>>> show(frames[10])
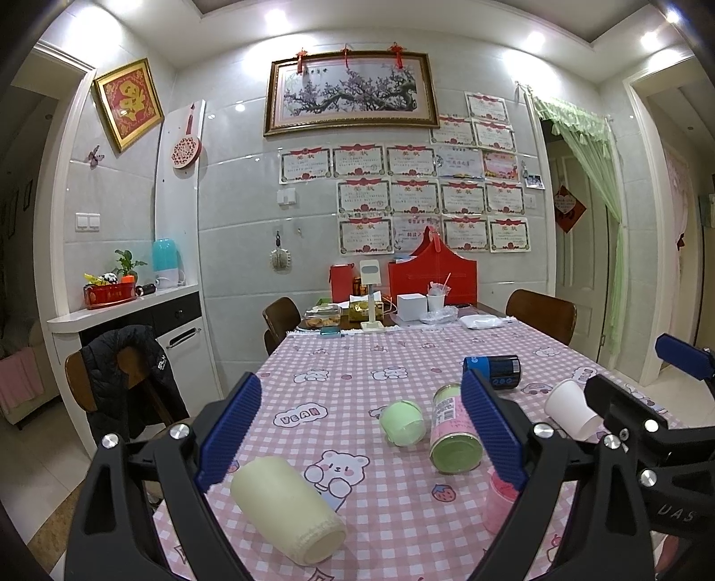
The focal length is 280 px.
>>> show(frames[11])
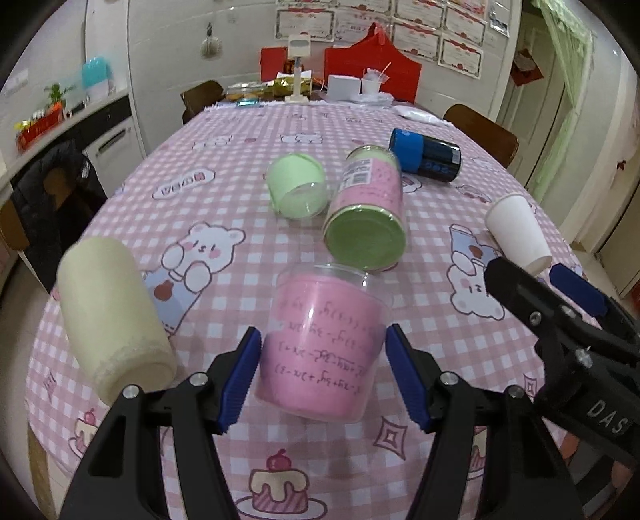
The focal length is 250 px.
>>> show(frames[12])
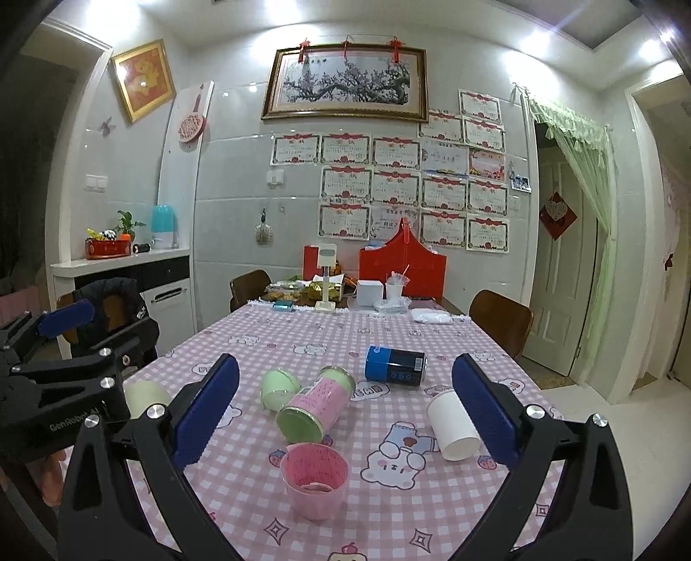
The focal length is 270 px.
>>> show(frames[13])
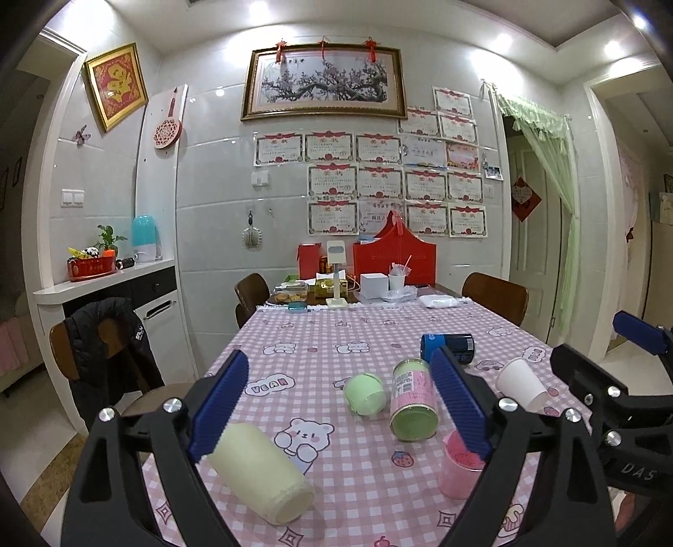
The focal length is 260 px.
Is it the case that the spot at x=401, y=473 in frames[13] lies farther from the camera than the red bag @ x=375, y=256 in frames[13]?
no
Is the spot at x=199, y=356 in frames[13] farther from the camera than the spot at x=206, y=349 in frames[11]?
yes
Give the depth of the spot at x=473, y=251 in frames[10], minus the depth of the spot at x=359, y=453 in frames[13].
1.12 meters
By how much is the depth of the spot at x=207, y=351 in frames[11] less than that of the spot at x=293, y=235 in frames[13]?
1.24 meters
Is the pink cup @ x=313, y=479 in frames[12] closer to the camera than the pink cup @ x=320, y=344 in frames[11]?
no
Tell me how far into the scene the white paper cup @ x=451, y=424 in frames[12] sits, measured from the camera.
0.29 meters
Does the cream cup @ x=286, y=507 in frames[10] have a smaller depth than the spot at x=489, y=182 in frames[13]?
yes
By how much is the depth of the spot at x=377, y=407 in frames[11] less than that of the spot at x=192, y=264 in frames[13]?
1.26 meters
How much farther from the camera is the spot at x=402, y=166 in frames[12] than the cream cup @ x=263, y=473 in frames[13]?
1.15 meters
